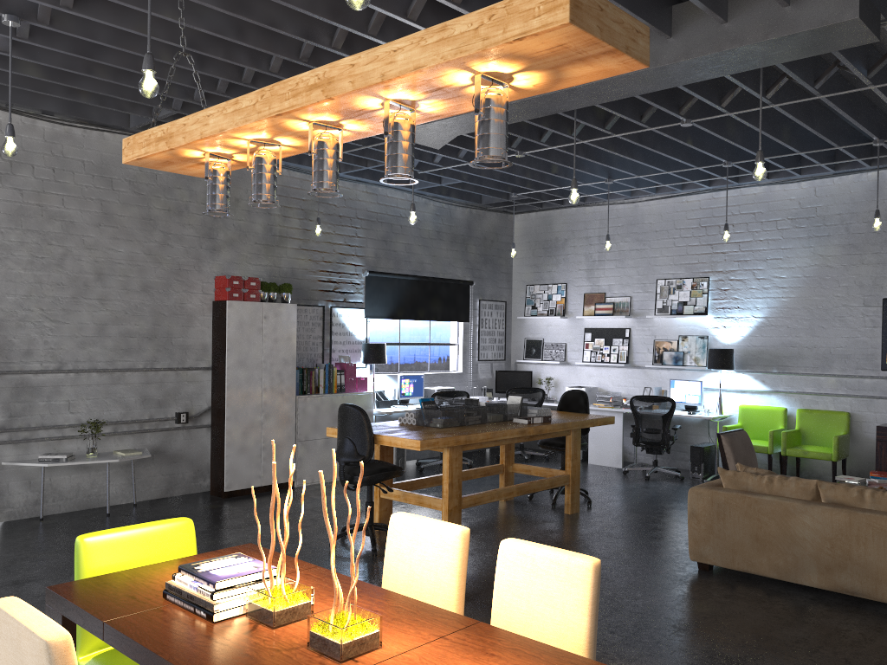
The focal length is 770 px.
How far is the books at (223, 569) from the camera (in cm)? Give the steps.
Edges: (178, 567), (267, 573)
Real size ≈ 30.7 cm
Size in the image = √((267 - 178)² + (573 - 567)²) = 89 px
Depth = focal length × real size / size in the image = 770 × 30.7 / 89 = 265.6 cm
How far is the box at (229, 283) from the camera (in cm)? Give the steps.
Edges: (214, 282), (243, 282)
Real size ≈ 30.7 cm
Size in the image = 243 - 214 = 29 px
Depth = focal length × real size / size in the image = 770 × 30.7 / 29 = 815.1 cm
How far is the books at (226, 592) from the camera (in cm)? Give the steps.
Edges: (172, 579), (264, 588)
Real size ≈ 32.1 cm
Size in the image = √((264 - 172)² + (588 - 579)²) = 92 px
Depth = focal length × real size / size in the image = 770 × 32.1 / 92 = 268.7 cm
